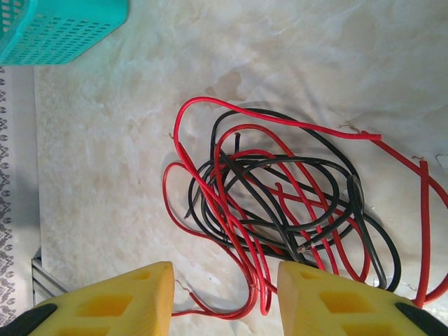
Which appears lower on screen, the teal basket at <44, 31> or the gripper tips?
the gripper tips
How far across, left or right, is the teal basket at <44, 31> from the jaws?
left 18.9 cm
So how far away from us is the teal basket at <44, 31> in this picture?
around 28.7 cm
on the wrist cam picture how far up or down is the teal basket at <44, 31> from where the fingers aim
up 8.0 cm
